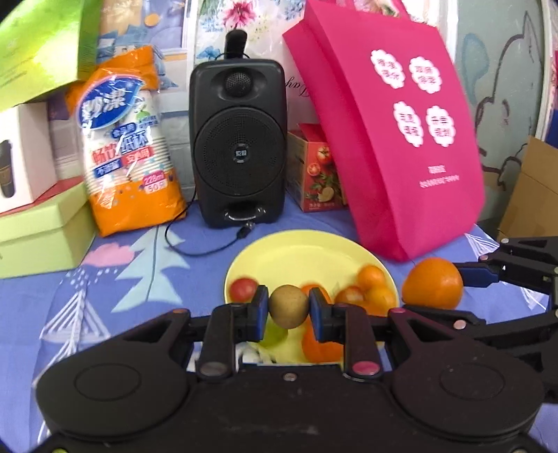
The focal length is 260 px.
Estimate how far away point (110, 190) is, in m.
0.30
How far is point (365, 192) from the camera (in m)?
0.31
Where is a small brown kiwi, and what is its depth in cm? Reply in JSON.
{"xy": [288, 306], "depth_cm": 13.7}
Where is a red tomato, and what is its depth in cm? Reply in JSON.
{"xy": [243, 288], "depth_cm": 24.0}
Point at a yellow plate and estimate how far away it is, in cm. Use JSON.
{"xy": [300, 256], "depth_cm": 32.1}
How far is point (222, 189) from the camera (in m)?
0.33
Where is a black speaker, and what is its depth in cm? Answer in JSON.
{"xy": [239, 139], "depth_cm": 30.5}
